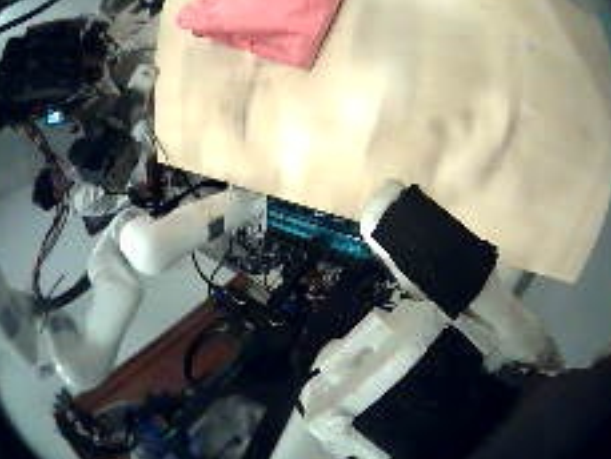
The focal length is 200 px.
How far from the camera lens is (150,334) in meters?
1.201

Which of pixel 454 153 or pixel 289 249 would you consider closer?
pixel 454 153

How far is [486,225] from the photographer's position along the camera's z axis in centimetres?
25.1

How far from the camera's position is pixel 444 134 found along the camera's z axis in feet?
0.759

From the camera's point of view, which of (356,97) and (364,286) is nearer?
(356,97)

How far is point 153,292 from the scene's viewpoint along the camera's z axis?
147.1cm

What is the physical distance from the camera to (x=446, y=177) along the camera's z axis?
255 mm

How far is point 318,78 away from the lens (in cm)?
27.4

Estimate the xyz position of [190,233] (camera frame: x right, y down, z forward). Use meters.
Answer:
(-0.219, 0.013, 0.355)

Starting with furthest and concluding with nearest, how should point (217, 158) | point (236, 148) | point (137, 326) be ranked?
point (137, 326) → point (217, 158) → point (236, 148)

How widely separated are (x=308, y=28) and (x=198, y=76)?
33.9 centimetres

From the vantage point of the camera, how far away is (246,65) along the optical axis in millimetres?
315

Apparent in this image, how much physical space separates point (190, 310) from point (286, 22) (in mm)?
1827

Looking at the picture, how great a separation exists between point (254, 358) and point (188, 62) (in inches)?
35.39

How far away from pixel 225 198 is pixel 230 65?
30.4 centimetres

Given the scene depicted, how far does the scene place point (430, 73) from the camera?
0.200 metres

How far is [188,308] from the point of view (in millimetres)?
1472

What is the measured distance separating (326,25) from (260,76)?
0.164 m

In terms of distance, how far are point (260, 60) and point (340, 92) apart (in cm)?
18.3

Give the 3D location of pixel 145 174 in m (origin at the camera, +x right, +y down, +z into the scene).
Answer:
(-1.081, -0.334, 1.088)

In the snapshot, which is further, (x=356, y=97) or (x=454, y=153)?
(x=356, y=97)

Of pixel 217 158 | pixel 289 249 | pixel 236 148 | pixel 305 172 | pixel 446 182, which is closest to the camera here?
pixel 446 182

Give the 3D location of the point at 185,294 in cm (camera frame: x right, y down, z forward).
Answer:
(-102.6, 59.3, 156.1)
